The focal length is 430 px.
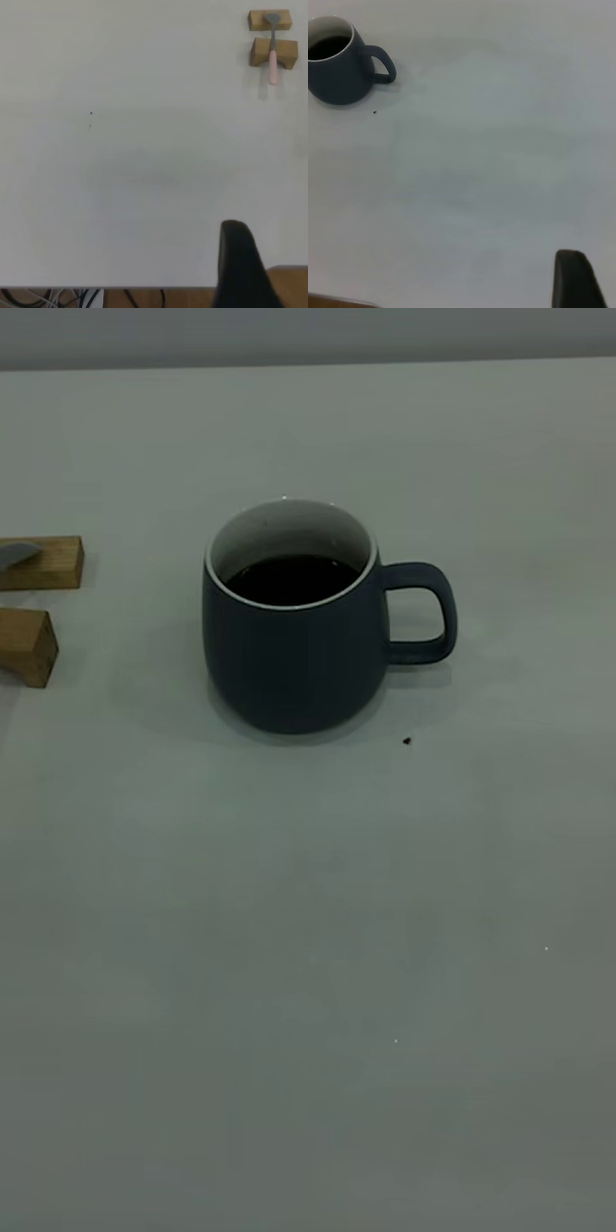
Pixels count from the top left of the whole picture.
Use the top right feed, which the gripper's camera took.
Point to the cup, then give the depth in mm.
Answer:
[336,73], 556 mm

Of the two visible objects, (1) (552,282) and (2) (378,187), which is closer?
(1) (552,282)

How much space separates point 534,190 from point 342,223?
234 millimetres

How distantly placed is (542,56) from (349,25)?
272 millimetres

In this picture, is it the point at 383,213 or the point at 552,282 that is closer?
the point at 552,282

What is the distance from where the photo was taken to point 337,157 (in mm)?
568

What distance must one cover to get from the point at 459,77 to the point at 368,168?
18.7cm

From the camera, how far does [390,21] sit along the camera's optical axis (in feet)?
2.262

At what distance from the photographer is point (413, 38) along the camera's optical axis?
66.8cm

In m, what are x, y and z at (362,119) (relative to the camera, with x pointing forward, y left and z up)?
(0.596, 0.136, 0.047)

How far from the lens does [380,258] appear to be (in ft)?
1.626

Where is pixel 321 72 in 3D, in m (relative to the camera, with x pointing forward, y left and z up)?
(0.550, 0.176, 0.102)

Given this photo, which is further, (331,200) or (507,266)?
(331,200)

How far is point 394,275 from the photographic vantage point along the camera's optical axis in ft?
1.589

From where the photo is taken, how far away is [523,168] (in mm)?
542

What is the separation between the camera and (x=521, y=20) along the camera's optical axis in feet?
2.214

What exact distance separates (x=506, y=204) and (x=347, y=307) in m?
0.214

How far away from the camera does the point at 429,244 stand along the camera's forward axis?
500mm
